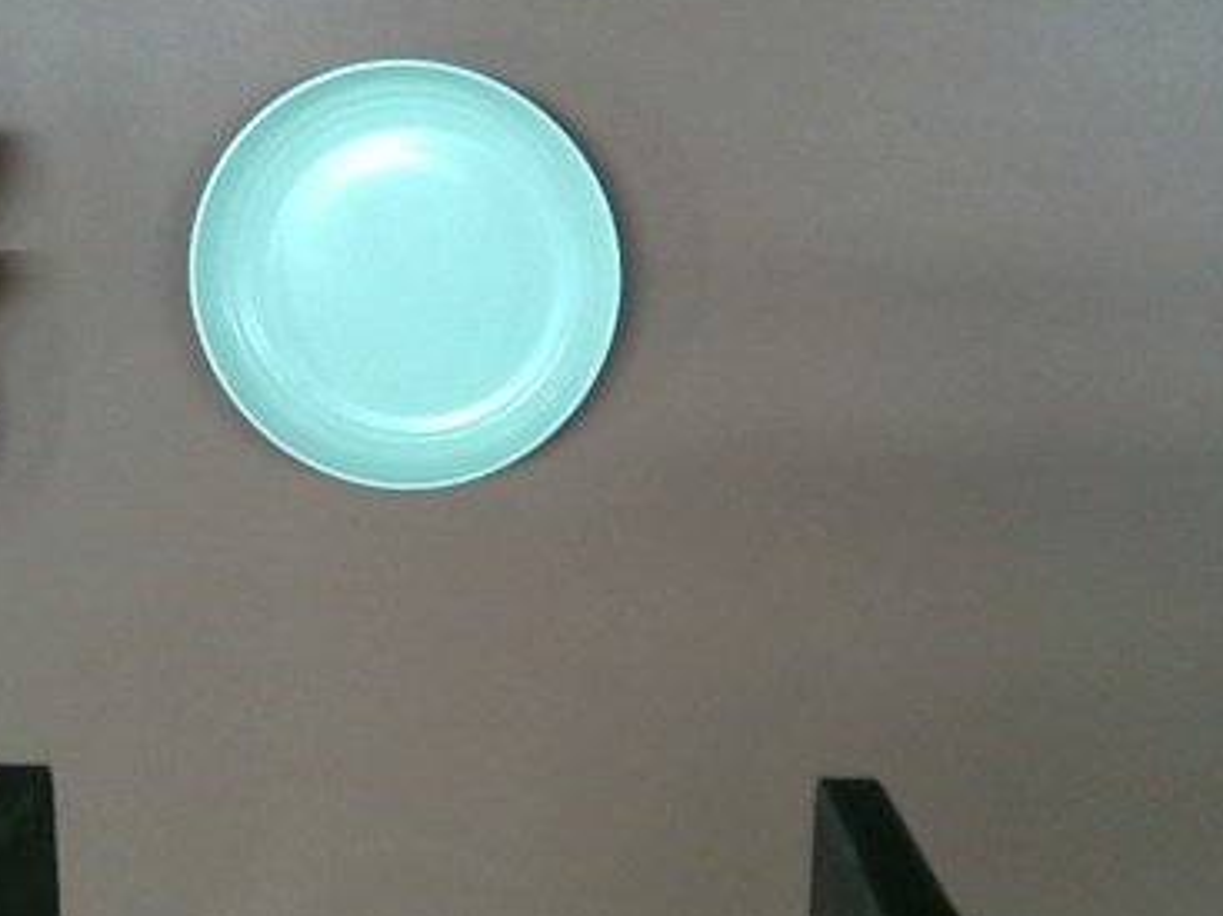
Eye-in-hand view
[request] Determine whether the pale mint-green plate at (408, 264) is narrower than 40 centimetres. True or false?
[reply] True
